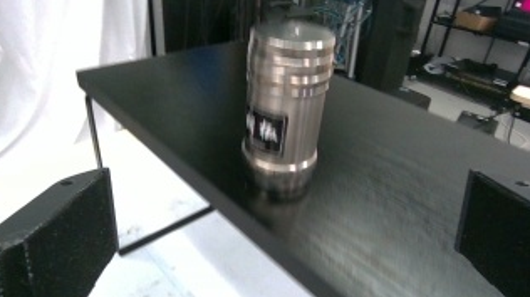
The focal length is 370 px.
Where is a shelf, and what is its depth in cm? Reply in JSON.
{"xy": [400, 237], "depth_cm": 17.4}
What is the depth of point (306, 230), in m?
0.17
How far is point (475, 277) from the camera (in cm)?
15.6
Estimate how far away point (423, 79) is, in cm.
291.6
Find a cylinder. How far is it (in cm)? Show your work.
Pixel: (289, 114)
Edges: (280, 198), (293, 19)
Apparent span = √((293 - 280)² + (198 - 19)²) = 179 px
Physical span ≈ 9.1 cm
Distance = focal length · physical span / apparent span = 370 · 9.1 / 179 = 18.8 cm
